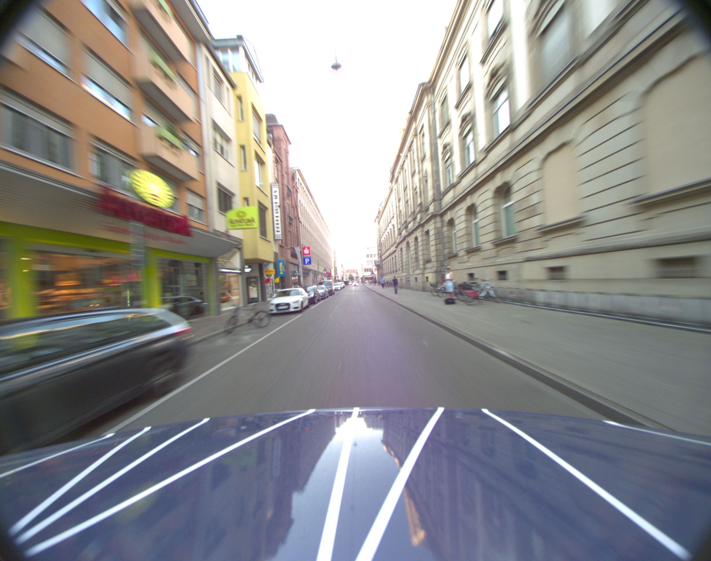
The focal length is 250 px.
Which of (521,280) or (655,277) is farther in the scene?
(521,280)

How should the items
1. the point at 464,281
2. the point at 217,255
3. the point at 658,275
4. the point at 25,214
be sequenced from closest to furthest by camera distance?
the point at 25,214, the point at 658,275, the point at 217,255, the point at 464,281

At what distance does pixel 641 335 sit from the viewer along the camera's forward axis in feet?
17.8

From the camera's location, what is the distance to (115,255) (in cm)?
842

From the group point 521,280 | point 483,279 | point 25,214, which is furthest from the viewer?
point 483,279

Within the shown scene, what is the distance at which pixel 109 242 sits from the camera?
26.0ft

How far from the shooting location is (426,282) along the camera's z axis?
77.2 ft

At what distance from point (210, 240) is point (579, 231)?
1429cm

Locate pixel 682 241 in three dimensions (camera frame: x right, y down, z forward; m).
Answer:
(7.31, -0.95, 5.60)

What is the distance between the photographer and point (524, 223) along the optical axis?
11.0 meters

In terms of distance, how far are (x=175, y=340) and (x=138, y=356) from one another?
748 mm

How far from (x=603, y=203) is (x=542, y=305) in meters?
3.97

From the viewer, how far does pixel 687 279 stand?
5.70 metres

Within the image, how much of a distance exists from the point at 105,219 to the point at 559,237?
14024mm

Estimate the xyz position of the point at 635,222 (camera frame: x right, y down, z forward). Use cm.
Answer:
(738, -162, 661)

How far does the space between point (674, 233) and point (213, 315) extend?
17.1m

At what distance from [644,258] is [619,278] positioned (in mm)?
767

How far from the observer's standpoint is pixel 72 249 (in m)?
7.04

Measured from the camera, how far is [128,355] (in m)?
3.45

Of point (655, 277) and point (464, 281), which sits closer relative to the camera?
point (655, 277)

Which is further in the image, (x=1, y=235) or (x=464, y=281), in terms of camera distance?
(x=464, y=281)

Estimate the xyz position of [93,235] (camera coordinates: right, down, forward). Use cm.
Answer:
(-752, -138, 713)

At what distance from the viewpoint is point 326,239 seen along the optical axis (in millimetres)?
73179
